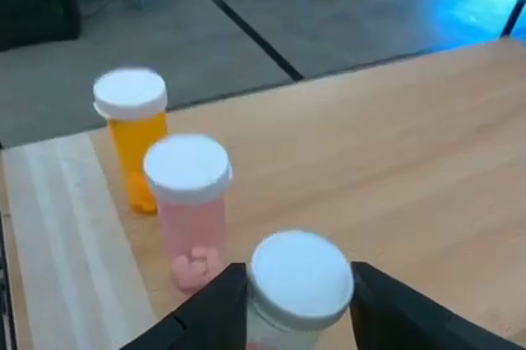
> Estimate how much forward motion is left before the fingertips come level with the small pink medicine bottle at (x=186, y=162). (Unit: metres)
0.028 m
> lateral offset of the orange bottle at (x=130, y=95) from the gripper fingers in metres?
0.060 m to the left
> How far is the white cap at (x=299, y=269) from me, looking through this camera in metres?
0.103 m
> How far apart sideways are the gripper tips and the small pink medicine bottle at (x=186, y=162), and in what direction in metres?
0.034 m to the left
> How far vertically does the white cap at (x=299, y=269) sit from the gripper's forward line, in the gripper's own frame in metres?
0.006 m up
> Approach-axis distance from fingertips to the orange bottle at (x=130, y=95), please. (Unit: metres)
0.061 m
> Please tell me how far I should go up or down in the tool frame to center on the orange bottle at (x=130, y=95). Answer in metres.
0.045 m up
